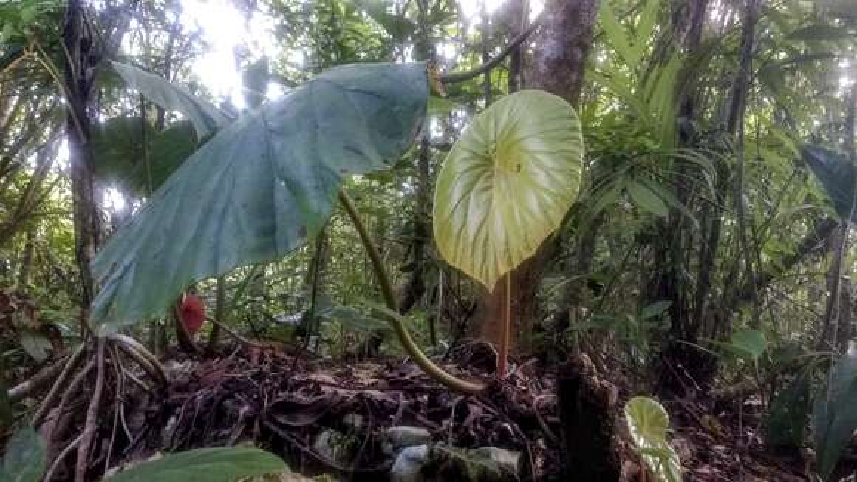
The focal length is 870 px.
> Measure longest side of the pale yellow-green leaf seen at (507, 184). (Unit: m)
0.26 meters
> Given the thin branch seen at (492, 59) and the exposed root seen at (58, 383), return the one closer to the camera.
The exposed root
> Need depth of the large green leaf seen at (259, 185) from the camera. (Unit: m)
0.96 meters
